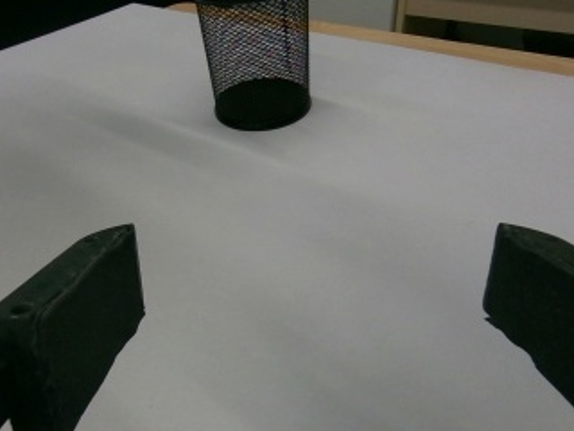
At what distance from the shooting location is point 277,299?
192mm

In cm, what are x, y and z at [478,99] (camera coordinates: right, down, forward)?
(15.6, -9.5, 32.1)

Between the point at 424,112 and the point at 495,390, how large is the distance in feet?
0.725

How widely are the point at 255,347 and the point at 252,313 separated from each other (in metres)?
0.018

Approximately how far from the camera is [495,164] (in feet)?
0.847

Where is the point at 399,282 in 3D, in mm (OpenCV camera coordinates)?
(55, 33, 194)

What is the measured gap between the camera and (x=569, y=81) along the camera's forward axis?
13.13 inches

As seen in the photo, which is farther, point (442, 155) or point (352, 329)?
point (442, 155)

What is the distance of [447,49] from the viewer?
0.447 meters

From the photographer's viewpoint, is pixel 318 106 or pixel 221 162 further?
pixel 318 106

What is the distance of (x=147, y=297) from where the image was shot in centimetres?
19.7

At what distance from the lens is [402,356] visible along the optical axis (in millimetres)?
166

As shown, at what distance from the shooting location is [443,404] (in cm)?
15.1

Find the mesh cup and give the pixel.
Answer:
(257, 63)

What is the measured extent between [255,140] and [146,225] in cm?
10.7

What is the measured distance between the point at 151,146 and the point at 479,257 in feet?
0.790

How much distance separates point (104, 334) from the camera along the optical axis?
7.4 centimetres

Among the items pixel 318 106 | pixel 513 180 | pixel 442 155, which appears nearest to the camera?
pixel 513 180
